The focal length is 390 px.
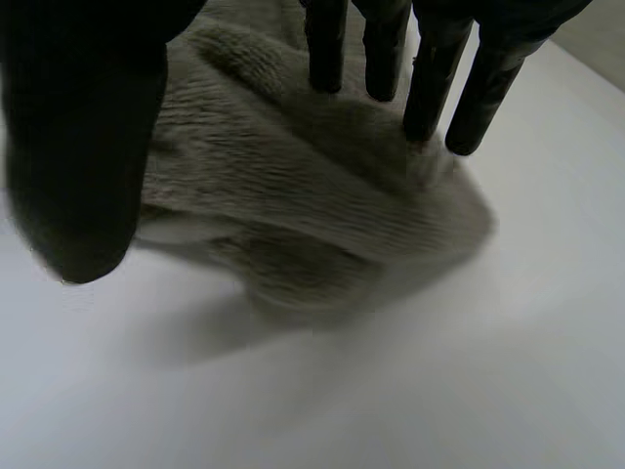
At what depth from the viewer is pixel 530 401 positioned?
0.226 m

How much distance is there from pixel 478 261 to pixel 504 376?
7.9 centimetres

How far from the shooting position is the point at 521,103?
42.1 centimetres

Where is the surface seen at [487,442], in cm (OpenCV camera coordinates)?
(9.8, 11.6, 21.0)

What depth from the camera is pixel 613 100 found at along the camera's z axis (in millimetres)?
555

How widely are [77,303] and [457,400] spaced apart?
22.2 cm

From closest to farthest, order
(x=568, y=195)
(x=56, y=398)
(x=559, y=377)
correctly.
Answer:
1. (x=56, y=398)
2. (x=559, y=377)
3. (x=568, y=195)

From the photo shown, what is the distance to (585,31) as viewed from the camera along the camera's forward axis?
0.639m

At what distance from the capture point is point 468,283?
26.3cm

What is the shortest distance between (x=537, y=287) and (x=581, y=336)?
40mm

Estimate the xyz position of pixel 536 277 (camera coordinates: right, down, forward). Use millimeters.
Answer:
(164, 33, 276)

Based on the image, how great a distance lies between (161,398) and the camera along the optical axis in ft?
0.640

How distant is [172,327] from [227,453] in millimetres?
71

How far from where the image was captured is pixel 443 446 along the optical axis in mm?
205

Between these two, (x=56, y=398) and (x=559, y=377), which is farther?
(x=559, y=377)

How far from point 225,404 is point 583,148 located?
417 millimetres

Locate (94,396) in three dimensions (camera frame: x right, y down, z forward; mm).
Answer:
(-108, 83, 191)

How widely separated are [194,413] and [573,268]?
0.921 feet

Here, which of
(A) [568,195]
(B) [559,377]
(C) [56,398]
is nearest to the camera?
(C) [56,398]

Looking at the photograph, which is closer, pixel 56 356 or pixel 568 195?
pixel 56 356

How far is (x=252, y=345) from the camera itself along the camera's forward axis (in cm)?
21.6

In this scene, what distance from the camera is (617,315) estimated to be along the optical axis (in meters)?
0.270
